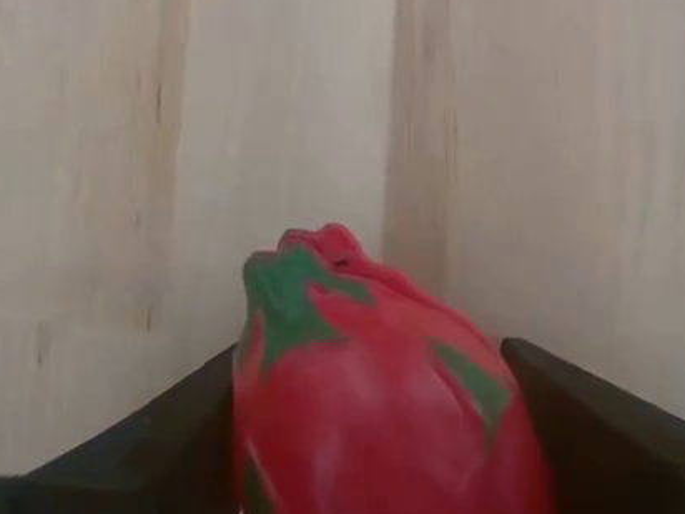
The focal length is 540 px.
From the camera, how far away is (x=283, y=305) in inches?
3.36

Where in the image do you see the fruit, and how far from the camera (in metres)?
(379,413), 0.074 metres

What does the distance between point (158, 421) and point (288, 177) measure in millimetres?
55

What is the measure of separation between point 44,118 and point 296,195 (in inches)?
2.13

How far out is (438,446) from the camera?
0.075 m

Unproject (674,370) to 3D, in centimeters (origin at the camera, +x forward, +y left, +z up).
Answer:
(10.5, -6.5, -2.2)

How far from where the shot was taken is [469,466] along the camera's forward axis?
7.5cm

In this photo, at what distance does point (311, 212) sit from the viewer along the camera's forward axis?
0.351ft

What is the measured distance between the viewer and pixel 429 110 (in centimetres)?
10.8

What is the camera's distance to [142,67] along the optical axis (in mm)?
109

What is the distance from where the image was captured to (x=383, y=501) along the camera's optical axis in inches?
2.86

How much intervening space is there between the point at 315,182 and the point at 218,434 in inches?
2.05

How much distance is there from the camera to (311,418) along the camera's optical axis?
0.074 m

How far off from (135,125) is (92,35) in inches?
0.82

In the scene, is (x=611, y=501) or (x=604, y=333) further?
(x=604, y=333)

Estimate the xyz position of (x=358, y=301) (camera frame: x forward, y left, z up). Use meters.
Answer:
(0.085, -0.002, -0.007)

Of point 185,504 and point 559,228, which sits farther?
point 559,228

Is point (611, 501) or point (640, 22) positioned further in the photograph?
point (640, 22)
